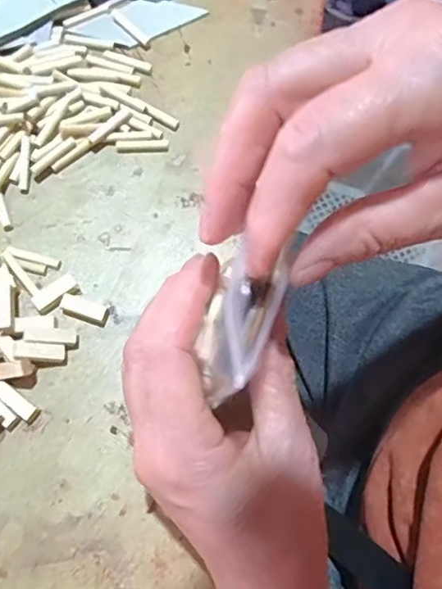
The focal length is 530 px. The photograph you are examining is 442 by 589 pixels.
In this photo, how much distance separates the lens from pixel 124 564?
0.247m

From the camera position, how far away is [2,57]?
31.4 cm

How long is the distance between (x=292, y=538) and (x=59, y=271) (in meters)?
0.184

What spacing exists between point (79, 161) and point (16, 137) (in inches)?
1.45

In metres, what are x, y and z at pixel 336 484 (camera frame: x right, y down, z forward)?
(0.096, 0.159, 0.436)

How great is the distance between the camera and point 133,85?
1.076 feet

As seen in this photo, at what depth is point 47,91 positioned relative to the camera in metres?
0.307

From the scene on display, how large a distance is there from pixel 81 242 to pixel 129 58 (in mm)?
122

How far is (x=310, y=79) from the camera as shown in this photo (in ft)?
0.521

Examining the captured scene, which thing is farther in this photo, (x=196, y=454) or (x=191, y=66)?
(x=191, y=66)

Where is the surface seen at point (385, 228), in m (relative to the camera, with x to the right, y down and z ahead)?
(0.051, -0.020, 0.169)

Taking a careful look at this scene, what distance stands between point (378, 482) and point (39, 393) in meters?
0.245

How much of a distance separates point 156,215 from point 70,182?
54 mm

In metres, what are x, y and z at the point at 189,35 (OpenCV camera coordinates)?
(-0.020, -0.161, 0.344)

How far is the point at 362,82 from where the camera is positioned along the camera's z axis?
146 millimetres

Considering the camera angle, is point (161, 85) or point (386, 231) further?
point (161, 85)

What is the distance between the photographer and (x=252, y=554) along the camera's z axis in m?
0.192

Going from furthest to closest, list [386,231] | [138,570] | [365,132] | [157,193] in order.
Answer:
1. [157,193]
2. [138,570]
3. [386,231]
4. [365,132]

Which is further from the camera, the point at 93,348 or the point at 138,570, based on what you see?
the point at 93,348

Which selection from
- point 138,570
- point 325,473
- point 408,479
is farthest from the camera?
point 325,473

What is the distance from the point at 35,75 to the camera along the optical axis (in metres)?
0.309

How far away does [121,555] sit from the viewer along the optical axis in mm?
249

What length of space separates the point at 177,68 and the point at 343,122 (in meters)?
0.223
